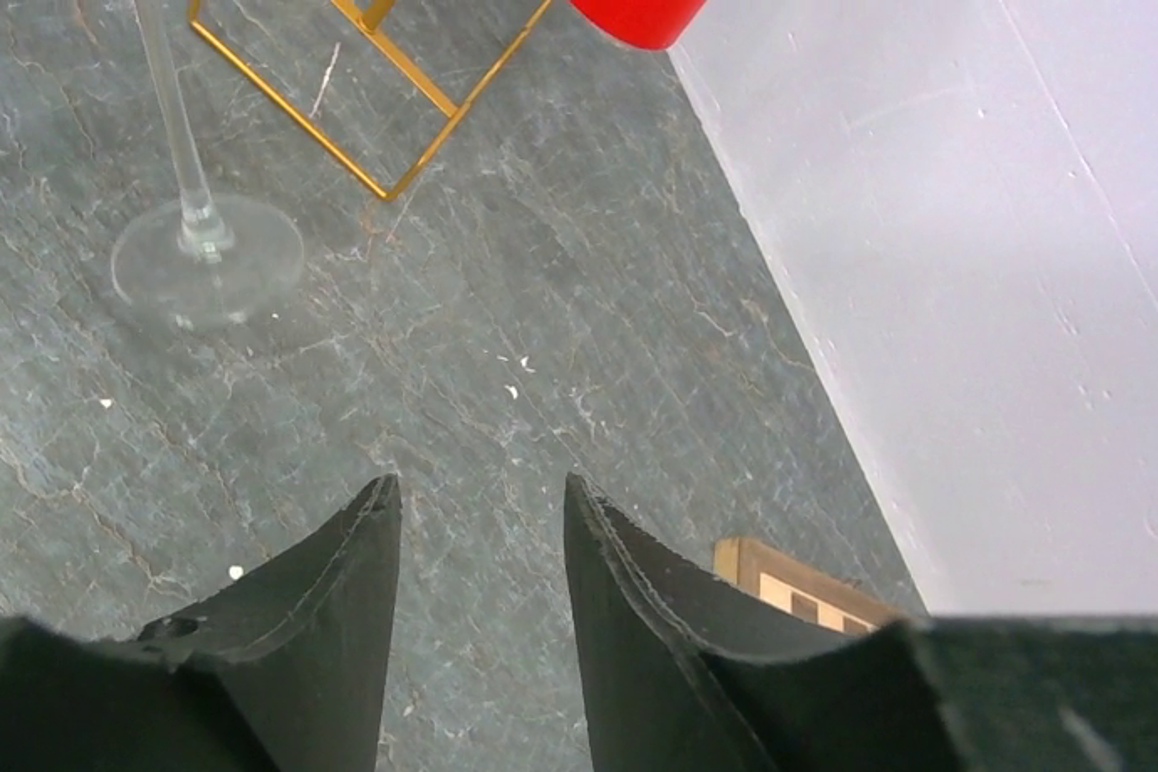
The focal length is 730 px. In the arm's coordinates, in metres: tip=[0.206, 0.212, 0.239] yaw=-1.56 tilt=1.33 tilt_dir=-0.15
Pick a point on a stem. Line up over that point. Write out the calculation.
Stem: at (202, 227)
Where the gripper would land: (210, 608)
Error right in the image ≈ -0.035 m
Error up in the image ≈ 0.188 m
Image right, in the arm's axes = (cos(yaw), sin(yaw)) = (cos(-1.56), sin(-1.56)) = (0.011, -1.000)
Image up, in the arm's axes = (-sin(yaw), cos(yaw)) = (1.000, 0.011)
Move = error right * image right + error up * image up = -0.035 * (0.011, -1.000) + 0.188 * (1.000, 0.011) = (0.188, 0.037) m
New position = tip + move = (0.206, 0.212) + (0.188, 0.037) = (0.394, 0.249) m
Distance to move = sqrt(0.188^2 + 0.037^2) = 0.192 m
Lined up before moving (within 0.02 m)? 0.192 >= 0.02, so no
